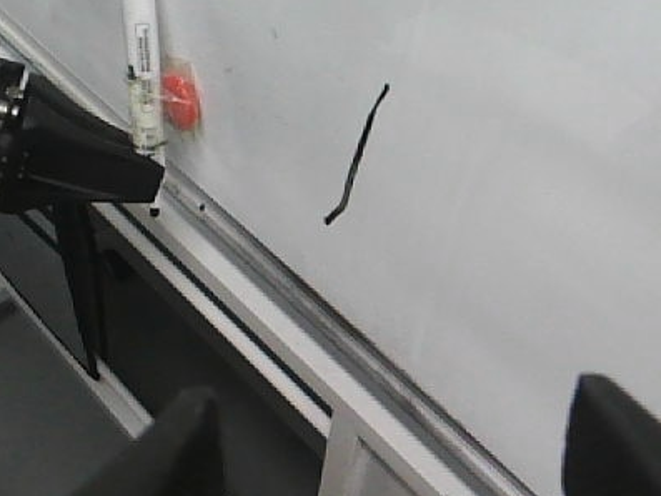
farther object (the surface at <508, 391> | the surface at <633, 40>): the surface at <508, 391>
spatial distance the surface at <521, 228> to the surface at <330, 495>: 29.1 centimetres
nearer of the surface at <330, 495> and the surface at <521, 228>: the surface at <521, 228>
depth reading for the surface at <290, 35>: 31.8 centimetres
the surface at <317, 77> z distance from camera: 31.8 centimetres
